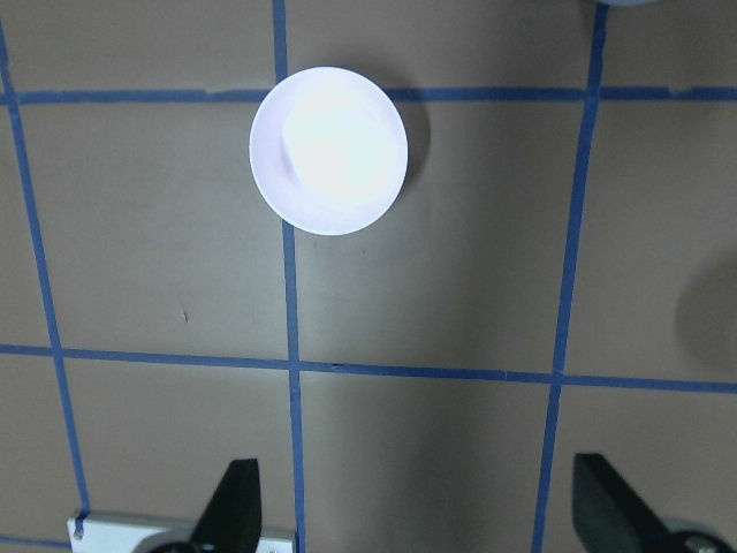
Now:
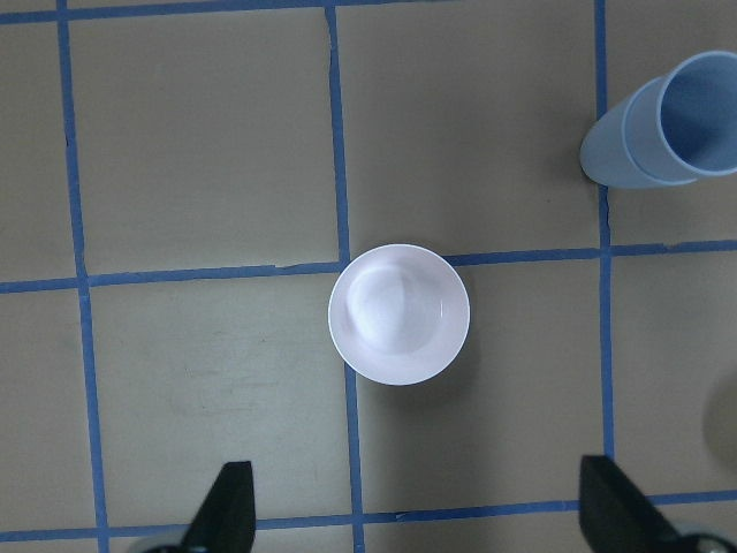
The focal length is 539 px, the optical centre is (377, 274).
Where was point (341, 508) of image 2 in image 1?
[277, 353]
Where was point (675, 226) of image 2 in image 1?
[685, 66]
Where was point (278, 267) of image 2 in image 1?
[209, 92]
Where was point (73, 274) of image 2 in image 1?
[1, 90]
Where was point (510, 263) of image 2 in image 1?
[472, 102]
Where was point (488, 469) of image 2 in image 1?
[431, 331]
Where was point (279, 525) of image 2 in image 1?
[214, 363]
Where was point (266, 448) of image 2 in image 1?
[202, 288]
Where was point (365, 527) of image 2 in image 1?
[301, 373]
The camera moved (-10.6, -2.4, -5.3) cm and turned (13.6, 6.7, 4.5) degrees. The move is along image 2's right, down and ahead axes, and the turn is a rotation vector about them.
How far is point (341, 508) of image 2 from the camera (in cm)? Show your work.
Same point in image 1: (277, 353)
Lens distortion: small
With the camera's turn undone = (277, 353) rotated by (-13.6, -6.7, -4.5) degrees = (213, 507)
Disparity in x = 213 - 341 = -128 px
Pixels from centre = 213 - 377 = -164 px
Depth = (focal length * move right - pixels from centre * move ahead) / disparity = (539 * (-10.6) - (-164) * (-5.3)) / (-128) = (-5713.4 - 869.2) / (-128) = -6582.6 / (-128) = 51.4 cm
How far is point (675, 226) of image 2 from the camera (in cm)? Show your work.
Same point in image 1: (685, 66)
Lens distortion: small
With the camera's turn undone = (685, 66) rotated by (-13.6, -6.7, -4.5) degrees = (580, 192)
Disparity in x = 580 - 675 = -95 px
Pixels from centre = 580 - 377 = 203 px
Depth = (focal length * move right - pixels from centre * move ahead) / disparity = (539 * (-10.6) - 203 * (-5.3)) / (-95) = (-5713.4 - (-1075.9)) / (-95) = -4637.5 / (-95) = 48.8 cm
